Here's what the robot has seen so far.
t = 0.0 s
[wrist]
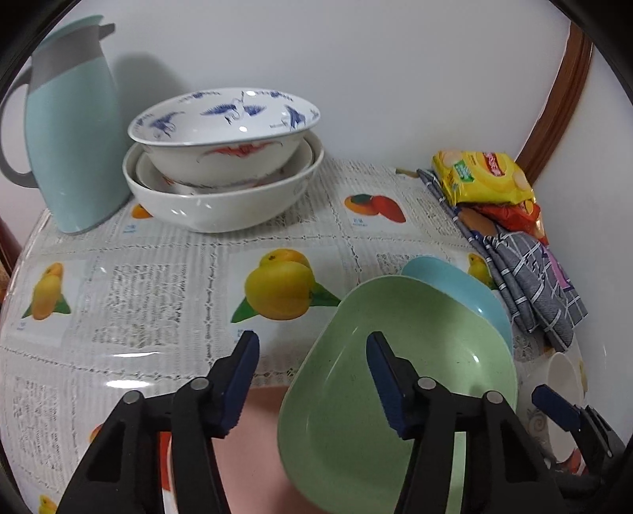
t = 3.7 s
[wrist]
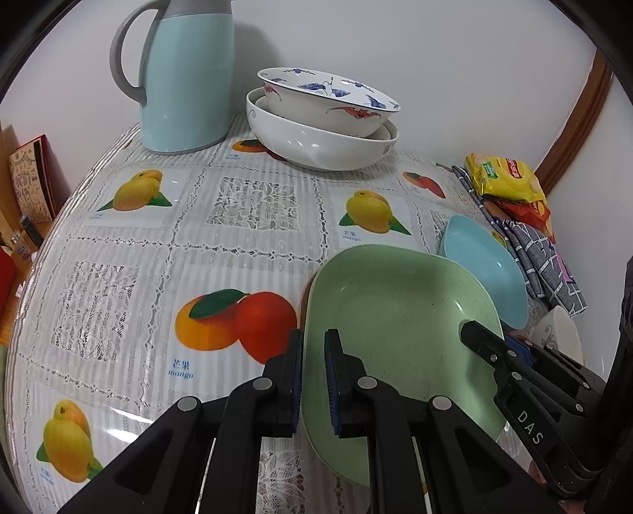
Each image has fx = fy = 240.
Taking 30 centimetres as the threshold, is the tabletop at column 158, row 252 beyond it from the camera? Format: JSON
{"result": false}
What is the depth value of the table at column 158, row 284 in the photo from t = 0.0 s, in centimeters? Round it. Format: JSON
{"result_cm": 17}
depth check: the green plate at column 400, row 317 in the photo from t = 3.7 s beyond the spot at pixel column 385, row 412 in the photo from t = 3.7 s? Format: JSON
{"result": true}
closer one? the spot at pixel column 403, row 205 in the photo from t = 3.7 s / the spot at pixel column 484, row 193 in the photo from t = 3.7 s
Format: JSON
{"result": "spot at pixel column 403, row 205 in the photo from t = 3.7 s"}
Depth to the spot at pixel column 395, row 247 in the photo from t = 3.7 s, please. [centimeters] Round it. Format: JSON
{"result_cm": 17}
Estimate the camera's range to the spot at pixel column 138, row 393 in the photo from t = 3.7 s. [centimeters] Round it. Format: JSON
{"result_cm": 11}
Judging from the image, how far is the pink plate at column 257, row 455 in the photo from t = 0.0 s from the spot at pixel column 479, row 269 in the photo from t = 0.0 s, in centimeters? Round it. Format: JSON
{"result_cm": 31}
